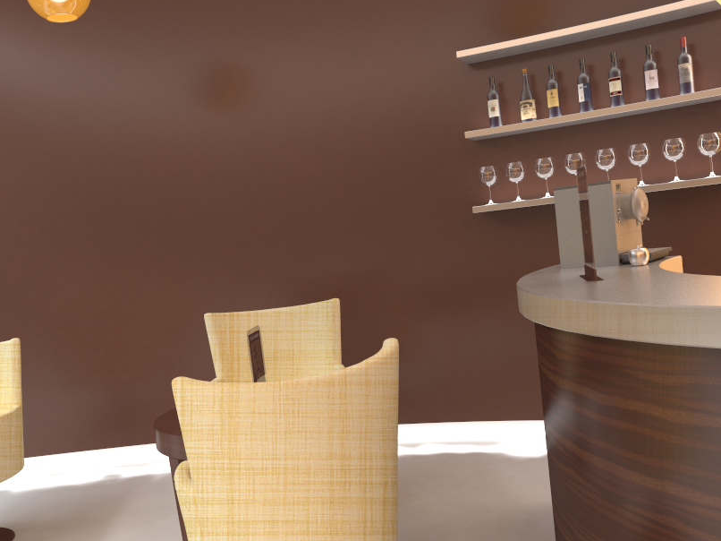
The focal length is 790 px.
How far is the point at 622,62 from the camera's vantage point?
440cm

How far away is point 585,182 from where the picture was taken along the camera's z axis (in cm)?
275

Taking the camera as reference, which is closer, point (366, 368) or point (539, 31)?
point (366, 368)

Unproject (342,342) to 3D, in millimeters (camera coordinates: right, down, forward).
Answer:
(-118, 463, 5076)

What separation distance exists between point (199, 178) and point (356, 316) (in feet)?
4.42

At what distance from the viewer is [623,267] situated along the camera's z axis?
312 centimetres

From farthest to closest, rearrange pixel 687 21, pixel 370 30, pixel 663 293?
pixel 370 30, pixel 687 21, pixel 663 293

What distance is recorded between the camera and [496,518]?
359 cm

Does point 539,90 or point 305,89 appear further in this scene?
point 305,89

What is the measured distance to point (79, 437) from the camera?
206 inches

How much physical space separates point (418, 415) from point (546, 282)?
7.60 feet

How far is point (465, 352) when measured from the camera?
193 inches

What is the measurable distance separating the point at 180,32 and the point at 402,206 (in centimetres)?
180

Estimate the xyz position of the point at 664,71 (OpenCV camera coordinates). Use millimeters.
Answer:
(1597, -1046, 4303)

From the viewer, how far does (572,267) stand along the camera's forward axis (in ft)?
11.0

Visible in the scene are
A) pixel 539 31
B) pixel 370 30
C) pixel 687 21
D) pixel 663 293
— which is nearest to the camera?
pixel 663 293

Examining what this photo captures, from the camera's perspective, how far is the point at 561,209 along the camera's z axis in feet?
11.0

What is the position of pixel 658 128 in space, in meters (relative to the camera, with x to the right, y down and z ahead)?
(1.59, -0.75, 4.35)

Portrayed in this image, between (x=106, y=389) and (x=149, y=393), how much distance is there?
0.29m

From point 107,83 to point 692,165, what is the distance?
3.53 m

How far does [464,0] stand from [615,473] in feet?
10.6

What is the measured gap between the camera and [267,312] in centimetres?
436

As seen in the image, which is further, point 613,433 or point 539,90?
point 539,90
